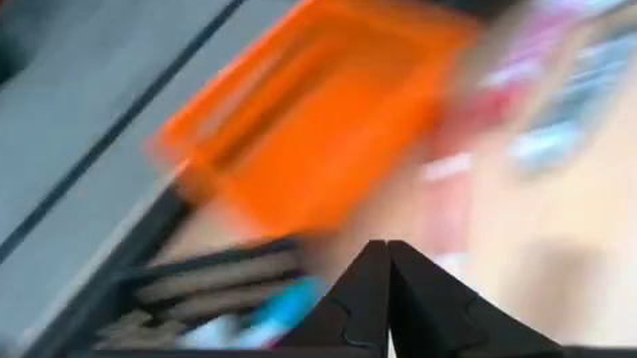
farthest of the spot at (613, 7) and the spot at (111, 104) = spot at (111, 104)
distance from camera to the spot at (42, 49) (millimeters) = 2339
spatial distance the spot at (513, 4) to the spot at (43, 242) (millimeters) = 1723
the spot at (601, 73) → the spot at (42, 49) length (millimeters) = 2687
the spot at (601, 73) distance from lens (millimeters) = 251
depth to the spot at (43, 242) (millimeters) = 1585
the spot at (513, 4) behind the spot at (586, 61) (depth) (millimeters) = 43
